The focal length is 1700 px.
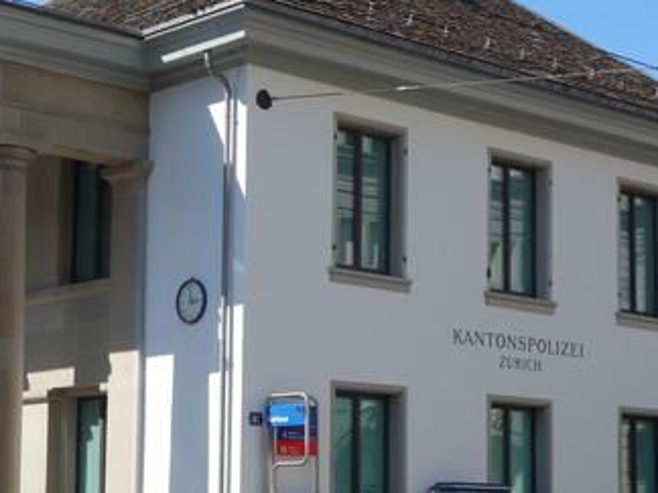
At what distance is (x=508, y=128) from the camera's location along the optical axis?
25195mm

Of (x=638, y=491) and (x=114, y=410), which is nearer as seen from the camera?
(x=114, y=410)

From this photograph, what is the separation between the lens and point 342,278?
73.7ft

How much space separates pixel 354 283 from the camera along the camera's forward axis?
74.1ft

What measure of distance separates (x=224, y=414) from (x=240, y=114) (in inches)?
151

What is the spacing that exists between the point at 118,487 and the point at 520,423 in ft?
20.6

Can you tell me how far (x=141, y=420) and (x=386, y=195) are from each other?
15.1 ft

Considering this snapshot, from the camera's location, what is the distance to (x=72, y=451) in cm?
2437

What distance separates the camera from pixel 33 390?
2455 centimetres

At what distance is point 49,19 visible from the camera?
71.2 feet

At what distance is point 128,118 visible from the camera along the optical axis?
2300 centimetres

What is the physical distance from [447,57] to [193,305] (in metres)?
4.99

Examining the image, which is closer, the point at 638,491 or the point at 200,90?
the point at 200,90

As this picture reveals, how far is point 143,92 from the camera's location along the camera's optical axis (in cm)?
2319

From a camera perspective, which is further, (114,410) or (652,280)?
(652,280)

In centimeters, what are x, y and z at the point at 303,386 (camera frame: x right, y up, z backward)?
(-33, -181, -2187)

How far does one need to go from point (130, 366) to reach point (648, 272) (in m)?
9.32

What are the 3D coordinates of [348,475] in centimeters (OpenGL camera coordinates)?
(26, -305, -2251)

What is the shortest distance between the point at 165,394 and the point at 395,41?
18.3ft

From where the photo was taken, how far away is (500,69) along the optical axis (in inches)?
959

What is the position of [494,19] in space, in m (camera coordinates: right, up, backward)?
(2.61, 3.60, -27.35)
